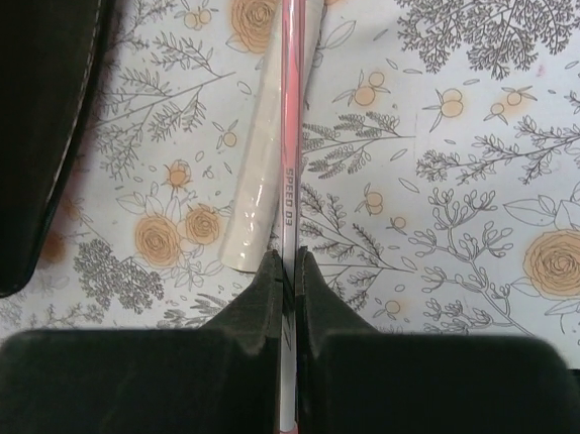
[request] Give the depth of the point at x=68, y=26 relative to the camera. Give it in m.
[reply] about 0.251 metres
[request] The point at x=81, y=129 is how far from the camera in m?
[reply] about 0.271 metres
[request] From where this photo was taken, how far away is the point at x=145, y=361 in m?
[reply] about 0.033 metres
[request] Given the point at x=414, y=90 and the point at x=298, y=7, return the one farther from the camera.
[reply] the point at x=414, y=90
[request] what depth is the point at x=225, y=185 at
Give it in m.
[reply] about 0.265 metres
